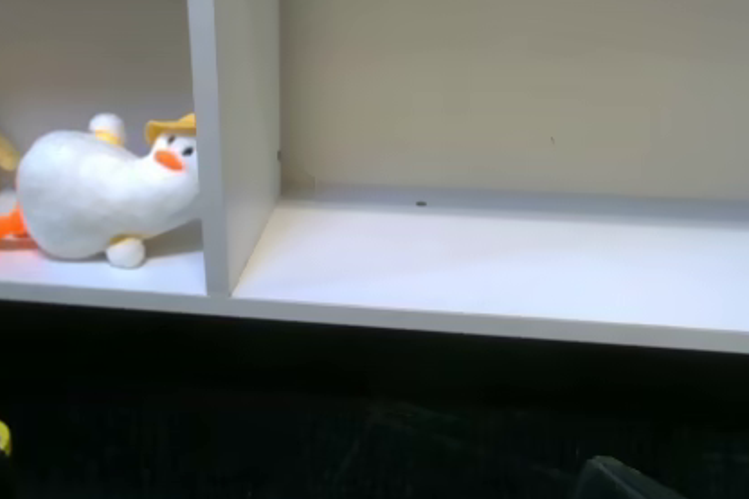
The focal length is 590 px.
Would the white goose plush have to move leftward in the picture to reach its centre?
no
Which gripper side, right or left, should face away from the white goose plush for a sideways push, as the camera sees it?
right
